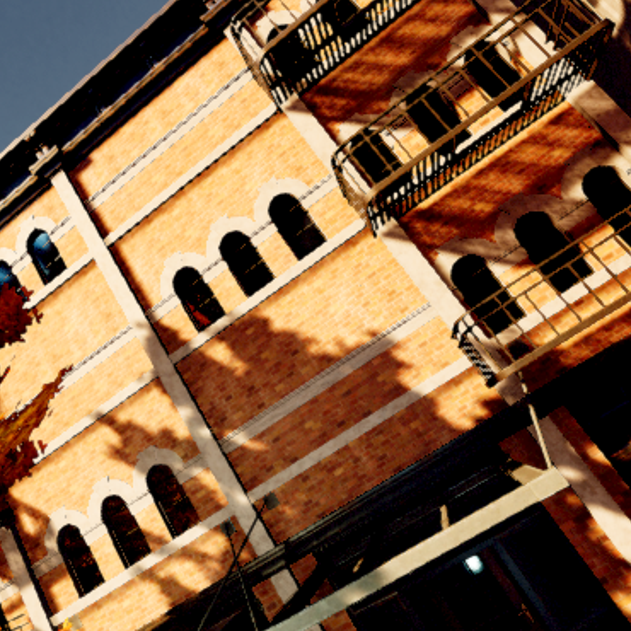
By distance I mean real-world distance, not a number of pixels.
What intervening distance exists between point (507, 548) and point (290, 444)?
10.3 ft

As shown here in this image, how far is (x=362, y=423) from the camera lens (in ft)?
25.5

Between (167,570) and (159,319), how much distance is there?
3.98 meters

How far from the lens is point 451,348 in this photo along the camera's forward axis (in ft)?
25.7

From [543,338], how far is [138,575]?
22.4 feet

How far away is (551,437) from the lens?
7236 millimetres

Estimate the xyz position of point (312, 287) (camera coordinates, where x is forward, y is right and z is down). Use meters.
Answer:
(8.41, -0.08, -0.40)

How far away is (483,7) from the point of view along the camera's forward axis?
859 centimetres

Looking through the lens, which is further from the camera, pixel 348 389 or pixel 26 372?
pixel 26 372

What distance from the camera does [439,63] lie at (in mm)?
8725

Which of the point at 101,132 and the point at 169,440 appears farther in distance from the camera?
the point at 101,132

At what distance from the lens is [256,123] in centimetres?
907

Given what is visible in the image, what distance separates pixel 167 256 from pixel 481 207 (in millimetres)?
4855

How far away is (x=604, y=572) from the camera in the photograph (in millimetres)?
6963

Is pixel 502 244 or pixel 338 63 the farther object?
pixel 338 63

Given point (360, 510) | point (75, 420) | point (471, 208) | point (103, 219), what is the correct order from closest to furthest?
point (360, 510) → point (471, 208) → point (75, 420) → point (103, 219)

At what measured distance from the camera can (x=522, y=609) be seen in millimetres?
8077

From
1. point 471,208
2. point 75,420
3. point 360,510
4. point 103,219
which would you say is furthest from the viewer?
point 103,219

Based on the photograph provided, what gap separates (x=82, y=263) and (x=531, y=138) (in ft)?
23.7

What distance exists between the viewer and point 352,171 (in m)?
8.49

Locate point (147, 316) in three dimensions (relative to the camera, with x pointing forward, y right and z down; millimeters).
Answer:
(8833, -2822, 25)

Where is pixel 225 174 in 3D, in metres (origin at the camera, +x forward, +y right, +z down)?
(9.09, -1.52, -2.30)

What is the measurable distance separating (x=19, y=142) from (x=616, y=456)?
35.1 feet
